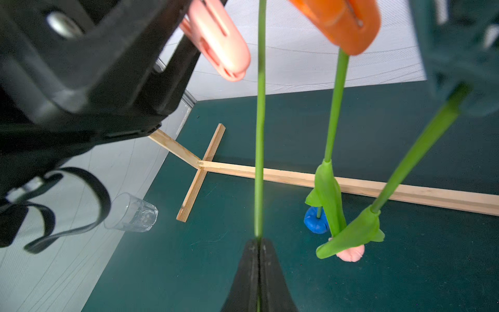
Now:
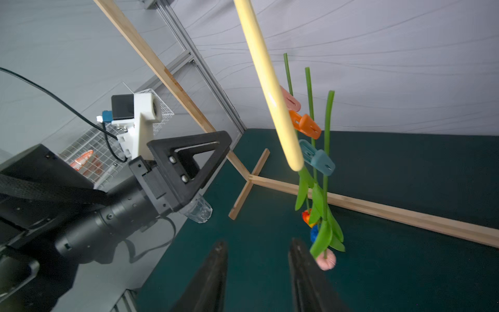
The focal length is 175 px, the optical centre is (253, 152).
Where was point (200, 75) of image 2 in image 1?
hidden
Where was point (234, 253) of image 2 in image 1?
[186, 268]
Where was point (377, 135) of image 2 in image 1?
[349, 92]
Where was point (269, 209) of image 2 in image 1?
[228, 201]
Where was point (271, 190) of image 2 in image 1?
[229, 176]
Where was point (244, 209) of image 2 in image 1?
[197, 206]
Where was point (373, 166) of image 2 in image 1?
[348, 131]
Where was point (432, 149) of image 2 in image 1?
[414, 101]
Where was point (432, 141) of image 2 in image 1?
[413, 92]
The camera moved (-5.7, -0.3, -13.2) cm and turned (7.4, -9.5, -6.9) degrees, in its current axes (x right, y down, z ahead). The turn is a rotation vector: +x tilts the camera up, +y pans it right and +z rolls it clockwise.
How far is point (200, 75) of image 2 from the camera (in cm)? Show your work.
Match in image 1: hidden, so can't triangulate
Estimated depth ≈ 72.8 cm
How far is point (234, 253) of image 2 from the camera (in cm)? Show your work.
Match in image 1: (186, 268)
Lens distortion: small, but non-square pixels can throw off triangulation
Estimated depth ≈ 49.7 cm
